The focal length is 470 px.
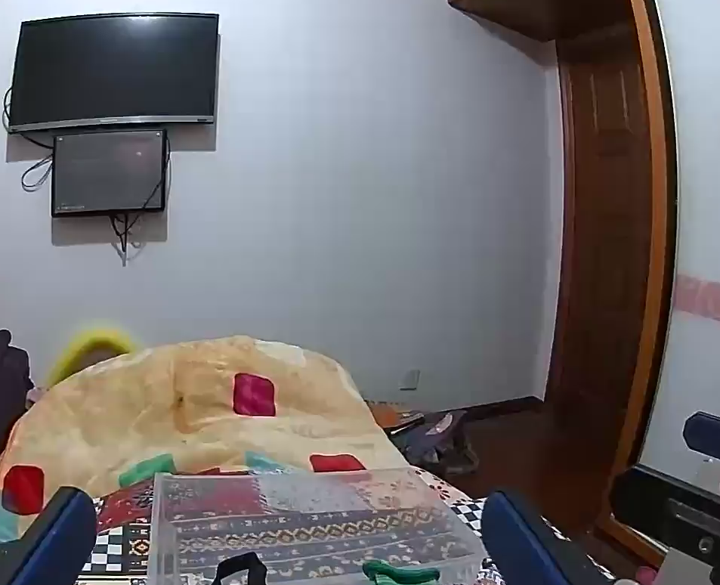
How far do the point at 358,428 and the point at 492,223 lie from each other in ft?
5.038

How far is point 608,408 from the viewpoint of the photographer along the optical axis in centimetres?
194.9

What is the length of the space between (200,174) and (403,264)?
35.30 inches

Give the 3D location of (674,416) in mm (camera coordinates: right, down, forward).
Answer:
(948, 315, 1112)

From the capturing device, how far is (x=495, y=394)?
2322 millimetres

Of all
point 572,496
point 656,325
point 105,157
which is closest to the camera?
point 656,325

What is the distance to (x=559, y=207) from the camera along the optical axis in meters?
2.285

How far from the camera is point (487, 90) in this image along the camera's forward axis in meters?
2.062

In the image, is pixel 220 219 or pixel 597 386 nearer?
pixel 220 219

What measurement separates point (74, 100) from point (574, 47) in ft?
7.655

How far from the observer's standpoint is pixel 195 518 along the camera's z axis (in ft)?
1.348

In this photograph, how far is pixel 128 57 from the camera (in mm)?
1310

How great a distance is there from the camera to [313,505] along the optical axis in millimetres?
438

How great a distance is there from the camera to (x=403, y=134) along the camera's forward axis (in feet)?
6.183

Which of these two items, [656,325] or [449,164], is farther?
[449,164]

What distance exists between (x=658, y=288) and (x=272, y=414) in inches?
43.83

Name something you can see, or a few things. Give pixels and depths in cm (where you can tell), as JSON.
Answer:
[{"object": "dark TV", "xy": [116, 71], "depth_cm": 130.0}, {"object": "yellow quilt", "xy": [199, 400], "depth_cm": 79.8}, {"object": "clear plastic box", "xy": [312, 530]}]

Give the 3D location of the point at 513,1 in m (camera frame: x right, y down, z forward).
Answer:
(0.765, -1.384, 1.802)
